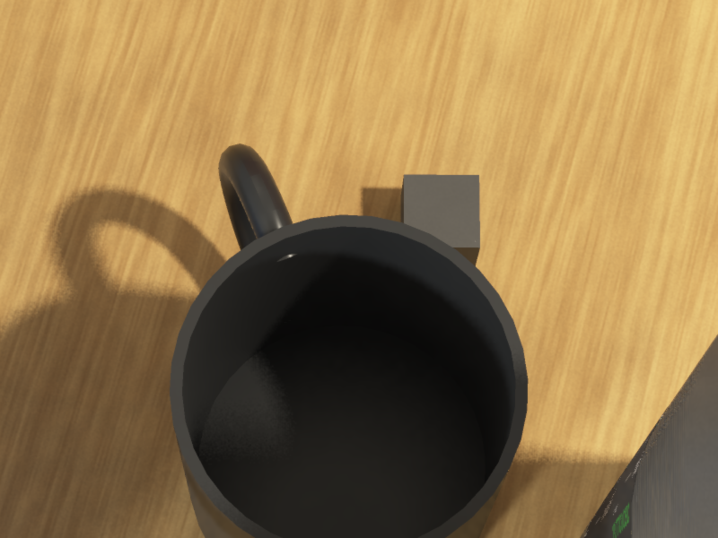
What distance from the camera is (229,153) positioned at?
24.73 inches

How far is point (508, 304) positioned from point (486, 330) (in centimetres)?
8.7

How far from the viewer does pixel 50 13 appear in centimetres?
72.1

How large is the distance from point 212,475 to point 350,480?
0.038 meters

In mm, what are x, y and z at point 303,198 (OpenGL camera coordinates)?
(-16, 20, -707)

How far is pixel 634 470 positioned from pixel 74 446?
0.665ft

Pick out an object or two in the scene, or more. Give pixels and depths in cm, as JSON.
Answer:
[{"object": "block", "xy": [444, 209], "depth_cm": 68.5}]

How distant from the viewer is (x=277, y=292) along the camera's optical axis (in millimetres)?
642

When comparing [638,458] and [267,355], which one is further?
[267,355]

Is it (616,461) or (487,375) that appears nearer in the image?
(487,375)

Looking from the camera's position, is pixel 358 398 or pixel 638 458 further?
pixel 358 398

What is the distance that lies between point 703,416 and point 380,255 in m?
0.182

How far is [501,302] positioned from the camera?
0.594 metres

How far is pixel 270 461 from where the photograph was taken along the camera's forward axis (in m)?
0.682

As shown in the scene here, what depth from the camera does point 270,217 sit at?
2.007 ft

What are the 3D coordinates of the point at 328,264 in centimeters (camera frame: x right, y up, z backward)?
(-0.8, 0.1, -62.9)

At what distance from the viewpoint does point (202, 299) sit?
1.943 ft

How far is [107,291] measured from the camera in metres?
0.698
